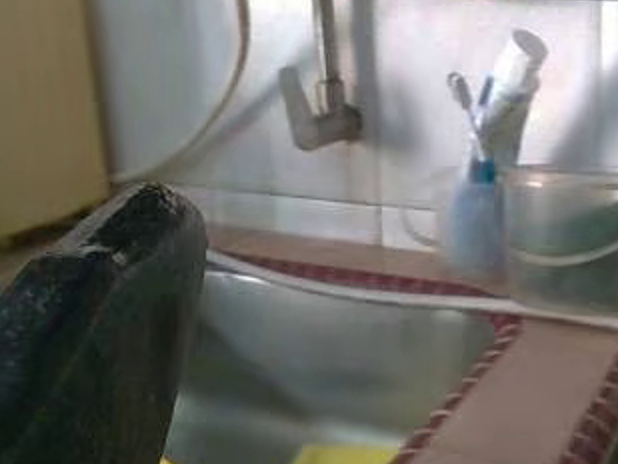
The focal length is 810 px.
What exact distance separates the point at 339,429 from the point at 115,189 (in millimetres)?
370

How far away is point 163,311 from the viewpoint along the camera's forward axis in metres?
0.087

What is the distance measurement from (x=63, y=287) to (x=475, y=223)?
1.739 feet

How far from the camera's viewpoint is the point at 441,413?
1.420 feet

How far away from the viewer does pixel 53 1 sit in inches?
30.66

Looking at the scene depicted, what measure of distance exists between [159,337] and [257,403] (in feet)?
2.124

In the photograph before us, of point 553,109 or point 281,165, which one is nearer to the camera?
point 553,109

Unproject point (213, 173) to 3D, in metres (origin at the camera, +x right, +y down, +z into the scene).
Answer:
(-0.092, -0.059, 0.804)

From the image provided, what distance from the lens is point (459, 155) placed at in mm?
651

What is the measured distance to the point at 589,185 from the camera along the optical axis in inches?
19.17

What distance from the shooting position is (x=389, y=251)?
2.286 ft

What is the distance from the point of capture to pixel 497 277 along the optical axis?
588 millimetres

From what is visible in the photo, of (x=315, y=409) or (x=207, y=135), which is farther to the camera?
(x=207, y=135)

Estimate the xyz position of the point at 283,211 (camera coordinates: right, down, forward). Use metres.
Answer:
(-0.023, -0.021, 0.768)

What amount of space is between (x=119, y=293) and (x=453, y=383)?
54.0 cm

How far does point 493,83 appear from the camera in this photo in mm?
534

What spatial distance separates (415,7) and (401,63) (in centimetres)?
4.8

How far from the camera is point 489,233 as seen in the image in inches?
22.83

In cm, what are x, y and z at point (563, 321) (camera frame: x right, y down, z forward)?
(16.9, 5.9, 51.9)

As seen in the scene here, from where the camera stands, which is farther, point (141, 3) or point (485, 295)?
point (141, 3)

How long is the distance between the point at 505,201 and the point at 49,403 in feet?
1.606

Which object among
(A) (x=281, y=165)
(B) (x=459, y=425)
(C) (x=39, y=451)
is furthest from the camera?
(A) (x=281, y=165)

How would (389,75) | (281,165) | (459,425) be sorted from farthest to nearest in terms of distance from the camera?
(281,165) > (389,75) > (459,425)
